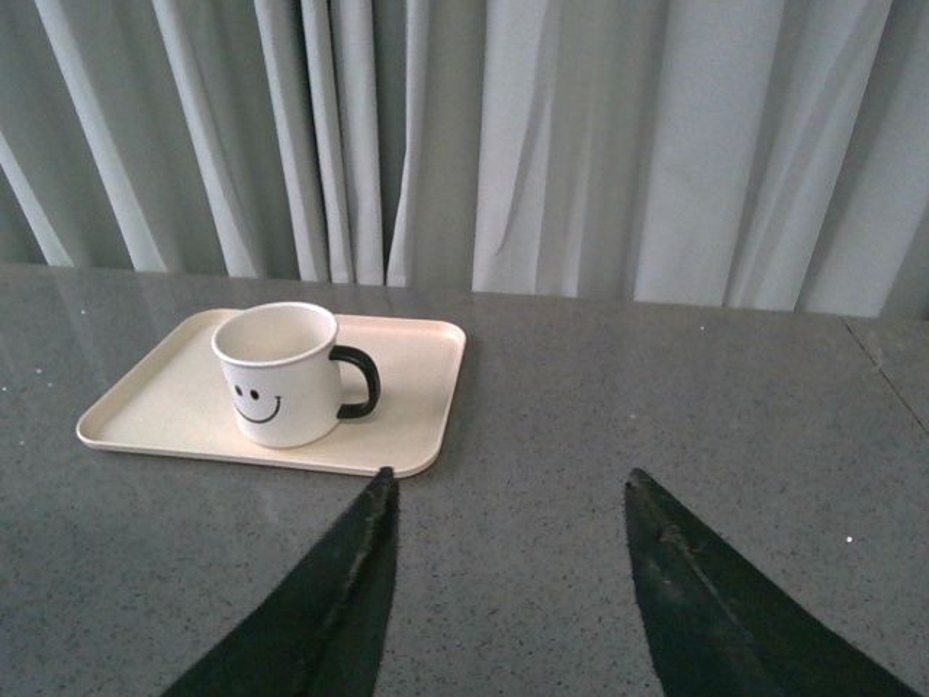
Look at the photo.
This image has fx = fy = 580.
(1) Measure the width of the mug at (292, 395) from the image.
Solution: 9.8 cm.
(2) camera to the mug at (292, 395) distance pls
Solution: 43.2 cm.
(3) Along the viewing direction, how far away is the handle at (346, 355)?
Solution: 44.4 cm.
